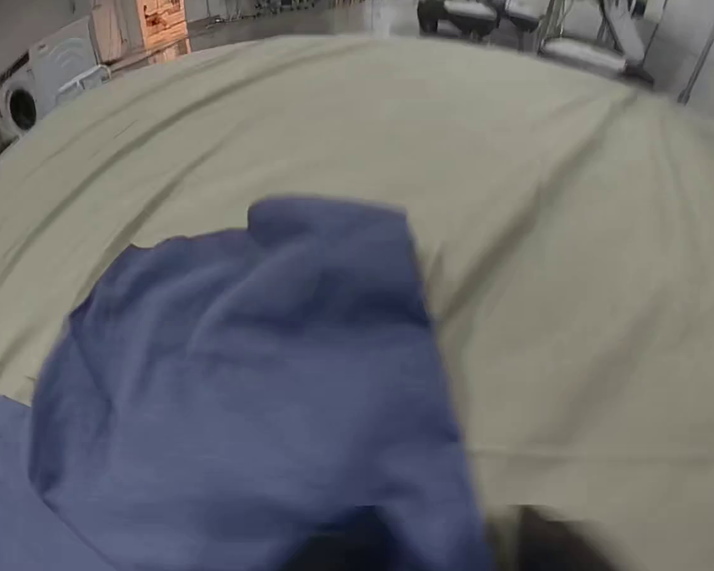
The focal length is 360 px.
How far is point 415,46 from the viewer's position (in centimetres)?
52.4

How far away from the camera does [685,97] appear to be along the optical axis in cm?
184.3

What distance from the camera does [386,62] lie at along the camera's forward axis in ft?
1.410

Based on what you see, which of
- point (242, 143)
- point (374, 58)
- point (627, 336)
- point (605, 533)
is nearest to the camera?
point (605, 533)

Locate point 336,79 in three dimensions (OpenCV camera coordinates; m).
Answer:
(-0.035, -0.236, 0.378)

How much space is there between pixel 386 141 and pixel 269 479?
0.228m

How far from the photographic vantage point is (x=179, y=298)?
139mm

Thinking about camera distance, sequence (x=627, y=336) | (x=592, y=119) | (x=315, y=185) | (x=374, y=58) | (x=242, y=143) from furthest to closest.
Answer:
(x=374, y=58), (x=592, y=119), (x=242, y=143), (x=315, y=185), (x=627, y=336)

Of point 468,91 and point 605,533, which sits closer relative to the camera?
point 605,533

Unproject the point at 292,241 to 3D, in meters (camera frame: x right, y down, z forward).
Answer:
(-0.027, -0.018, 0.147)

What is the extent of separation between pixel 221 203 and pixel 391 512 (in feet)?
0.635

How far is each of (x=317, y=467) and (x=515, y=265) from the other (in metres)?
0.124

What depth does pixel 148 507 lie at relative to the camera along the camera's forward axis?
0.290 feet

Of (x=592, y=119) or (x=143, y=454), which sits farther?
(x=592, y=119)

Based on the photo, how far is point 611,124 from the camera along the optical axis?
12.13 inches

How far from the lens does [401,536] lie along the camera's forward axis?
0.076 m

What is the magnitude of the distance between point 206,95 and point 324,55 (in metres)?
0.187

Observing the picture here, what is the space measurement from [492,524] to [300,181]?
0.670ft

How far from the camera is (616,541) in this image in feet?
0.236

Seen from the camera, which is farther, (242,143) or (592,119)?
(592,119)

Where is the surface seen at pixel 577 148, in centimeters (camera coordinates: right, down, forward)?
(17.3, -12.4, 25.1)

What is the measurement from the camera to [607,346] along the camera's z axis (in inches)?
4.85

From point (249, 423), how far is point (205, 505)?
29 millimetres
